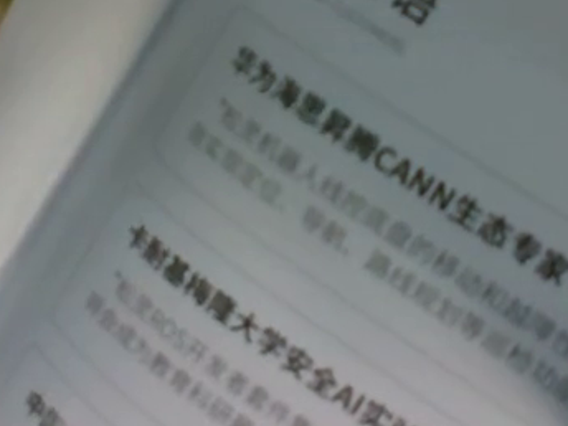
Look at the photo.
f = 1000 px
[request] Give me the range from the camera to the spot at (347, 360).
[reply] That's 0.137 meters.
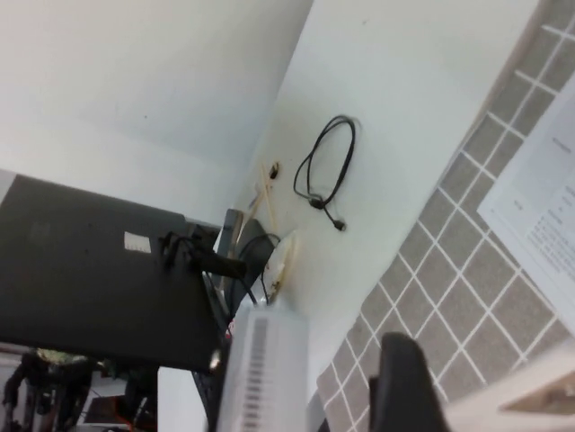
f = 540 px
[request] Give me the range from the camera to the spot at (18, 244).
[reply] That's 0.676 meters.
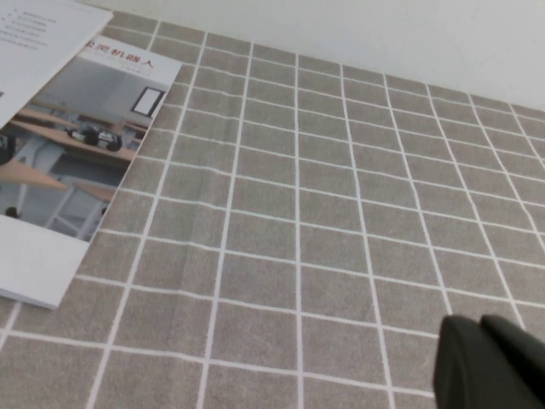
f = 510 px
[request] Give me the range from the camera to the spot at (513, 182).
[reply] That's 0.476 meters.
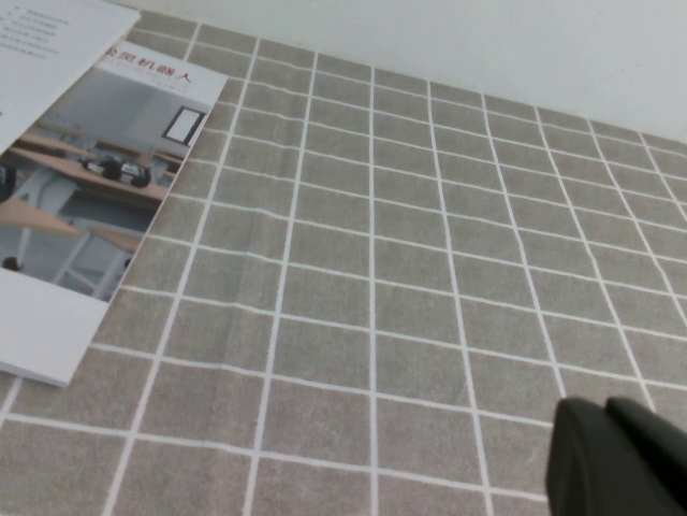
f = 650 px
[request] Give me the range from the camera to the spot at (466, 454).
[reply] That's 0.293 meters.
